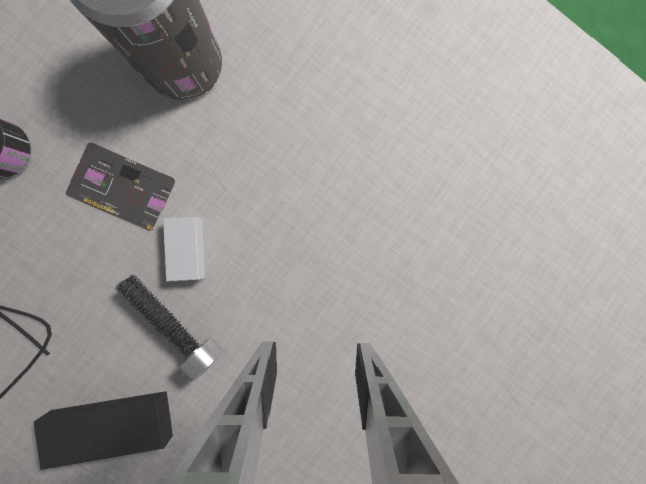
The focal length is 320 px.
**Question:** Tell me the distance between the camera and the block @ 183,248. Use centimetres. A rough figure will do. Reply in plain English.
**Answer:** That's 28 centimetres.

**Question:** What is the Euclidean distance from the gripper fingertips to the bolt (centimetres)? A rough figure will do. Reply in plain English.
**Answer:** Around 20 centimetres, I'd say.

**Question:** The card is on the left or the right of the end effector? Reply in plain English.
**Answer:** It's left for the card.

